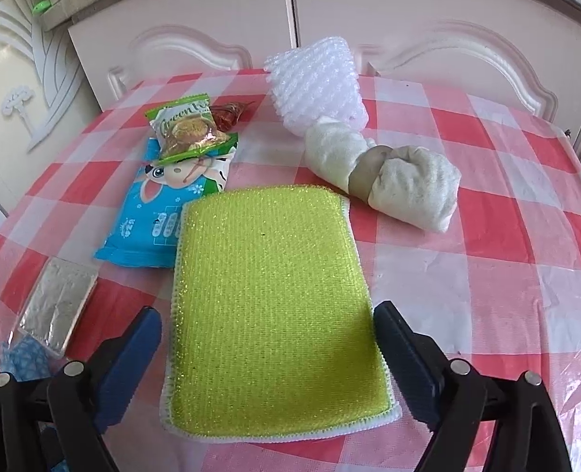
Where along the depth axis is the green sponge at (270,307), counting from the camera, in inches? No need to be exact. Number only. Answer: 4
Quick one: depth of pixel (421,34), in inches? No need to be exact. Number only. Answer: 9
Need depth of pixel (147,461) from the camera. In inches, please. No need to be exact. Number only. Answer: 4
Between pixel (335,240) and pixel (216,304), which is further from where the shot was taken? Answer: pixel (335,240)
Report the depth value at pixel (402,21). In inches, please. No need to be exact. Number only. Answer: 9
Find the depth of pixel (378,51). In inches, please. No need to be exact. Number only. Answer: 11
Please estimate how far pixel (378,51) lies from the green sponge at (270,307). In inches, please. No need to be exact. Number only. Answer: 12
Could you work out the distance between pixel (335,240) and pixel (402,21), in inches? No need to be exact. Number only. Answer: 11
